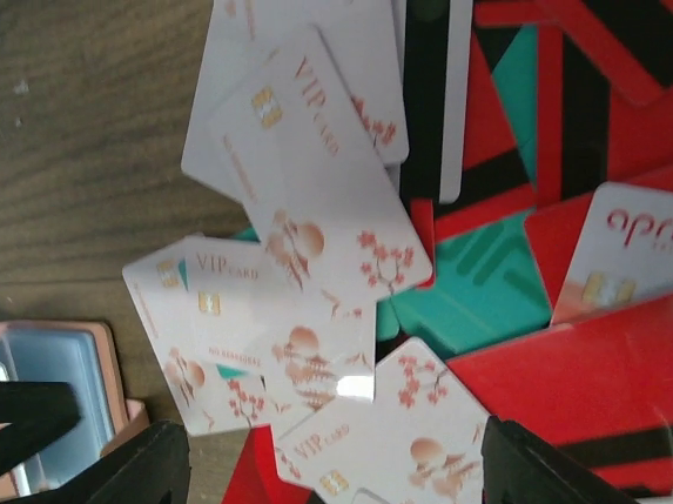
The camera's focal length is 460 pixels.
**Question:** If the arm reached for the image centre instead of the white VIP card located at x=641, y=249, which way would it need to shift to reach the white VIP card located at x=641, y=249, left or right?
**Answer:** right

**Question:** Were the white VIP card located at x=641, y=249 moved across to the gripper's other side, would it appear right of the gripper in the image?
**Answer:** no

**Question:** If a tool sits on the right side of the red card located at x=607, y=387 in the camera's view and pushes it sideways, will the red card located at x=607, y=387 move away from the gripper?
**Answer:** no

